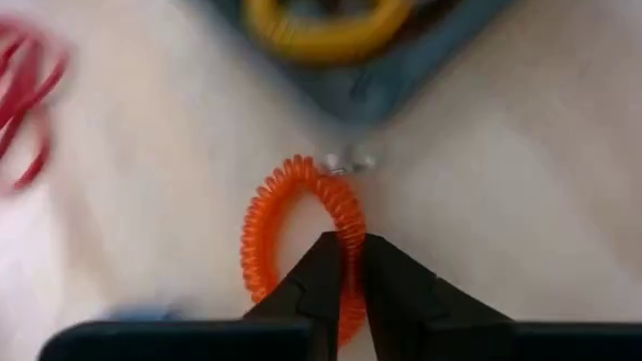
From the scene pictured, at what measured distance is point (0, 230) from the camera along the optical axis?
0.118 metres

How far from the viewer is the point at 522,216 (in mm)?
94

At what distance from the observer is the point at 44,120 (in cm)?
12.1

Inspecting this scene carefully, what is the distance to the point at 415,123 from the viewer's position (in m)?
0.101

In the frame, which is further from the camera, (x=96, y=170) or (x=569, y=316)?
(x=96, y=170)

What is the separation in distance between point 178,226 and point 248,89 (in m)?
0.048

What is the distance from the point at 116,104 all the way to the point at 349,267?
93 mm

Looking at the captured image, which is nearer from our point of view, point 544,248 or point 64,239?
point 544,248

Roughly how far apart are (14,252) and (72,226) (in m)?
0.024

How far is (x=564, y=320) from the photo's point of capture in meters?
0.089

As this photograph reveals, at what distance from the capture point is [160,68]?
117 mm

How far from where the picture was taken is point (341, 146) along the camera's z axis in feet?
0.342

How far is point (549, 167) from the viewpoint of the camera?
0.309 ft

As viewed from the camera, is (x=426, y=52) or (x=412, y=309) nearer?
(x=412, y=309)

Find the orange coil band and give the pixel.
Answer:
(300, 245)

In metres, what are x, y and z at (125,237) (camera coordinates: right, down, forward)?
(-0.062, 0.018, 0.111)

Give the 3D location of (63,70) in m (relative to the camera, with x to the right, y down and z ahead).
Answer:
(-0.091, -0.039, 0.123)

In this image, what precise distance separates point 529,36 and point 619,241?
0.193 ft
